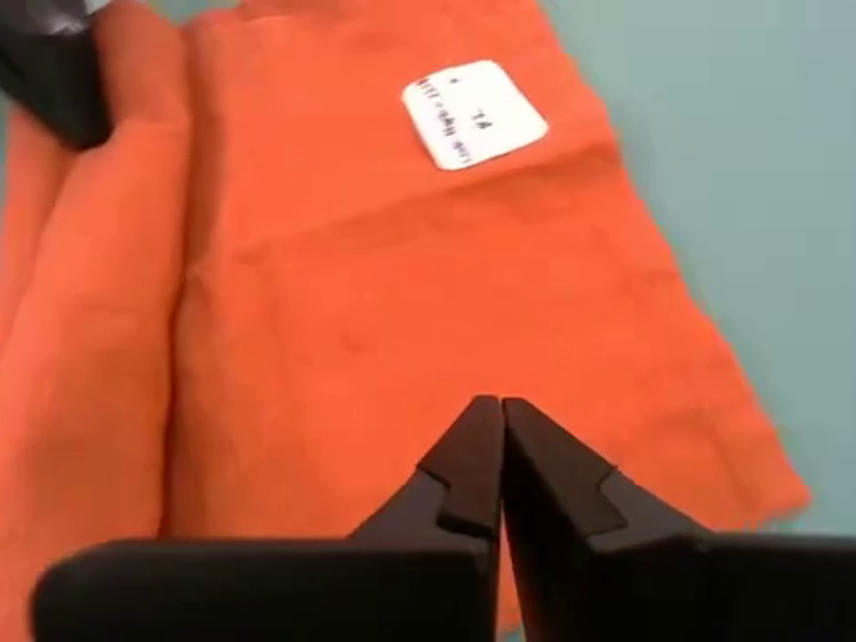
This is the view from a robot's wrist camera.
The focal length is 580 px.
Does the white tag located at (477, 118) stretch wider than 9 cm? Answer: no
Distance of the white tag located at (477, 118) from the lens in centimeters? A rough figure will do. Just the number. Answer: 21
